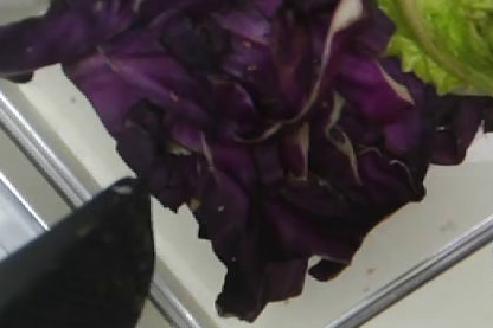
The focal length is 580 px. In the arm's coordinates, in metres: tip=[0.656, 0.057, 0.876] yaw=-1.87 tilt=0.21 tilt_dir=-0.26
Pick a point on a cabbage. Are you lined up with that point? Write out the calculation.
Cabbage: at (263, 123)
Where the gripper would land: (325, 133)
Gap right in the picture ≈ -0.019 m
Gap up in the picture ≈ 0.006 m
Picture right, in the arm's axes = (cos(yaw), sin(yaw)) = (cos(-1.87), sin(-1.87)) = (-0.295, -0.956)
Picture up, in the arm's axes = (-sin(yaw), cos(yaw)) = (0.956, -0.295)
Move = gap right * picture right + gap up * picture up = -0.019 * (-0.295, -0.956) + 0.006 * (0.956, -0.295) = (0.011, 0.016) m
New position = tip + move = (0.656, 0.057) + (0.011, 0.016) = (0.667, 0.073) m
Distance to move = sqrt(0.011^2 + 0.016^2) = 0.019 m
Lined up (within 0.02 m)? 0.019 < 0.02, so yes
